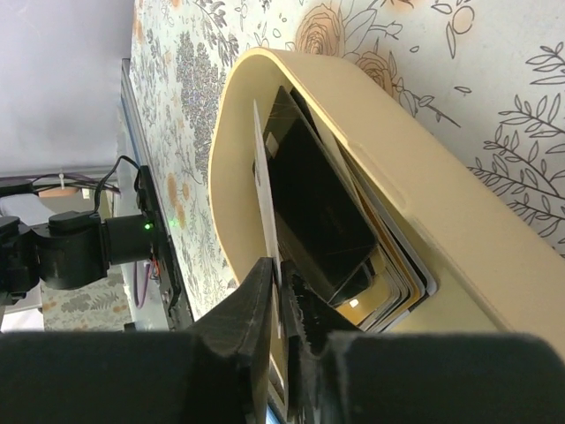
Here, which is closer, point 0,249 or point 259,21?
point 259,21

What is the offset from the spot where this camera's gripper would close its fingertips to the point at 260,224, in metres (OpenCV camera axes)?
(-0.009, -0.013, 0.052)

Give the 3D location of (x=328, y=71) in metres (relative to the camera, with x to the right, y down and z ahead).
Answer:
(0.016, -0.048, 0.131)

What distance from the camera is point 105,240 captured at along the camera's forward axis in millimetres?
469

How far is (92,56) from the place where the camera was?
0.59 metres

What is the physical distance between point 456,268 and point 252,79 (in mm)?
117

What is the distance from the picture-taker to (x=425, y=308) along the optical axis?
13.5 centimetres

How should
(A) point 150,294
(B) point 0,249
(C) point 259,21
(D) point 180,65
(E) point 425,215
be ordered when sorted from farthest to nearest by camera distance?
(A) point 150,294, (B) point 0,249, (D) point 180,65, (C) point 259,21, (E) point 425,215

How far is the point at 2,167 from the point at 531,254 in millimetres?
856

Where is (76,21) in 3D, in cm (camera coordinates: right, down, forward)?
(-29.3, -27.0, 53.8)

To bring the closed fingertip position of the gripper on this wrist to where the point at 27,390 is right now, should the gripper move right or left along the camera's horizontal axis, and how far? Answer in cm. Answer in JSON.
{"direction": "left", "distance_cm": 1.8}

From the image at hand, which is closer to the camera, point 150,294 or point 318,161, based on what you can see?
point 318,161

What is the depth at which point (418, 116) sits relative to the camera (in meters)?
0.13

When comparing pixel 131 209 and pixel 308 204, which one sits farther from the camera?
pixel 131 209

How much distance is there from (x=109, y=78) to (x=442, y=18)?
63.6 centimetres

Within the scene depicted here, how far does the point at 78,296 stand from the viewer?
2.06 meters

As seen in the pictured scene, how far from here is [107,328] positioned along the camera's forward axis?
2000 mm

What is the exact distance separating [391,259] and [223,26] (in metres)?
0.21

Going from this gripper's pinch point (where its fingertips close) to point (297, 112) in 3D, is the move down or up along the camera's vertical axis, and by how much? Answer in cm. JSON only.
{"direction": "up", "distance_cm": 6.1}

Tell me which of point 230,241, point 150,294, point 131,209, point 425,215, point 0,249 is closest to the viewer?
point 425,215

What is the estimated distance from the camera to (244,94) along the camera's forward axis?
16.7cm

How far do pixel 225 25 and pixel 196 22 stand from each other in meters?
0.06

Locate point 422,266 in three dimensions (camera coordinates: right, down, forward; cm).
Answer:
(4.8, 1.9, 13.1)

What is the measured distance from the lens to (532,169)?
0.339 ft

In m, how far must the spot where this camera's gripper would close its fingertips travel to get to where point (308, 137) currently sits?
0.05

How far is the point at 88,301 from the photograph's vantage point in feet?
6.76

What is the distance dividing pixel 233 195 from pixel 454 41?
0.12 metres
